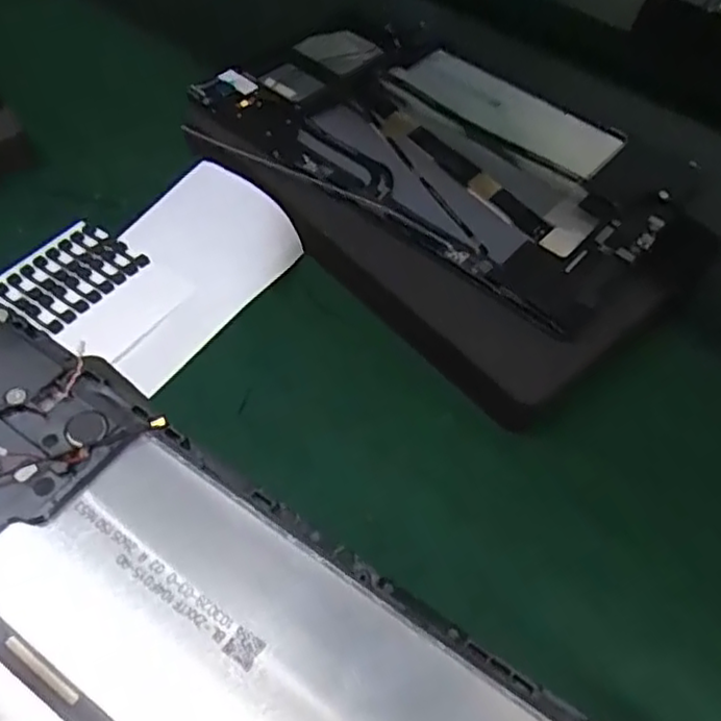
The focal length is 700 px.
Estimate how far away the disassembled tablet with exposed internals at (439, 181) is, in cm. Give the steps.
Edge pixels: (222, 71), (630, 275)
True size ≈ 24.0 cm
Apparent size = √((630 - 222)² + (275 - 71)²) = 456 px
Depth = focal length × true size / apparent size = 700 × 24.0 / 456 = 36.8 cm
